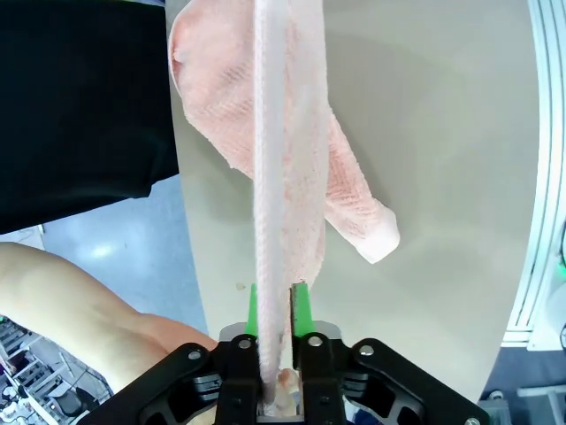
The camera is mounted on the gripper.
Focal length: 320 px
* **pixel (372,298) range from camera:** 511mm
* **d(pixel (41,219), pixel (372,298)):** 560mm
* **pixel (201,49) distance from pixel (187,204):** 286mm
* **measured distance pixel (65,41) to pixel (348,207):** 482mm
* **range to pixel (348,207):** 423mm
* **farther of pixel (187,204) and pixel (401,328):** Pixel (187,204)
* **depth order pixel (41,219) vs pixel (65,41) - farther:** Pixel (41,219)
